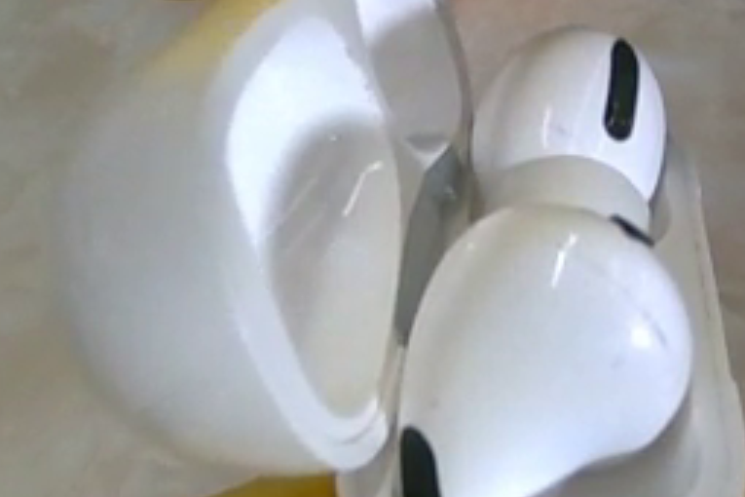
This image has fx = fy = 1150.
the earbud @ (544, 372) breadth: 1.6 centimetres.
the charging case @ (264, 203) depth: 6.3 centimetres.
